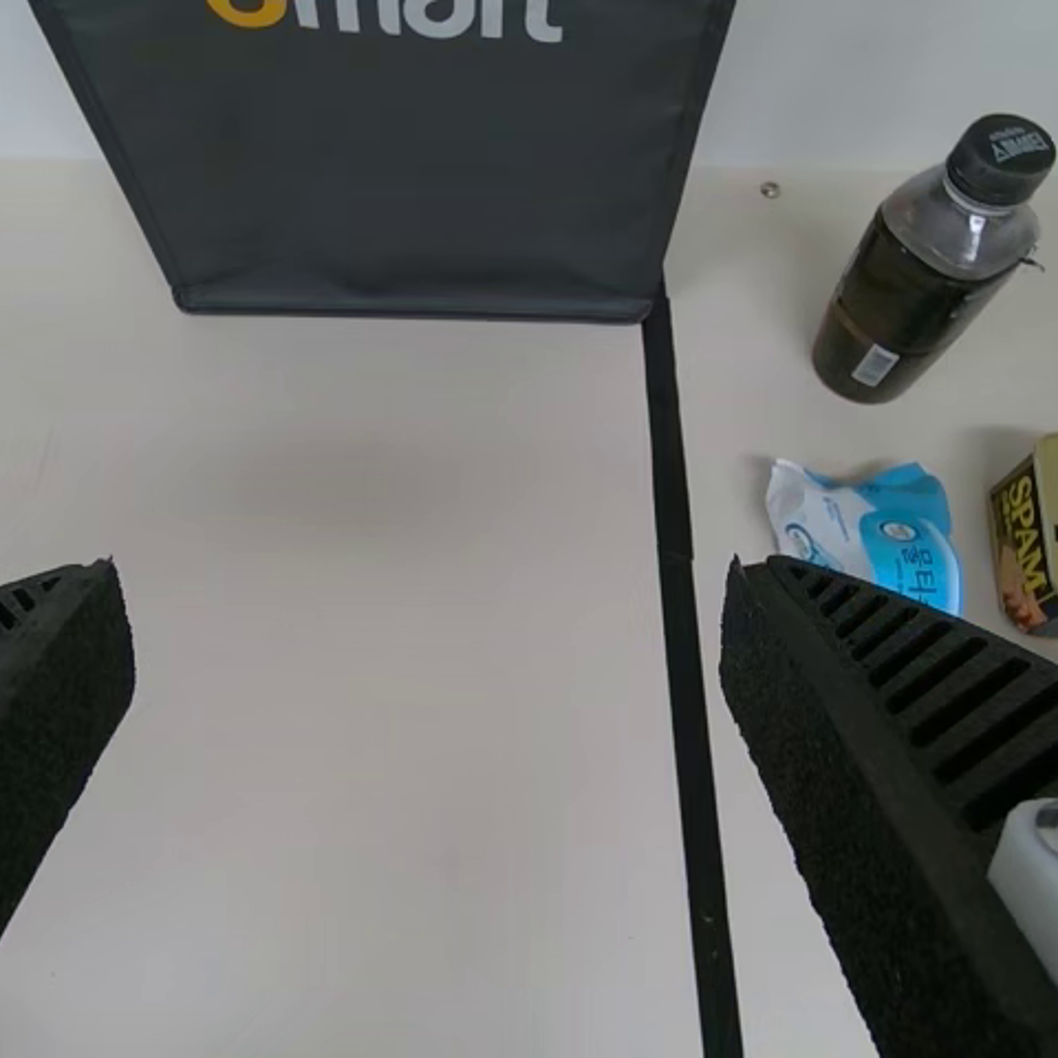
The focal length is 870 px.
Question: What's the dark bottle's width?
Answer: 0.074 m

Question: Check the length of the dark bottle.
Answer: 0.169 m

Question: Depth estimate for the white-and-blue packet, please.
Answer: 0.432 m

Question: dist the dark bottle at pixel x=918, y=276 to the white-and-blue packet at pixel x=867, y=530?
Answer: 0.131 m

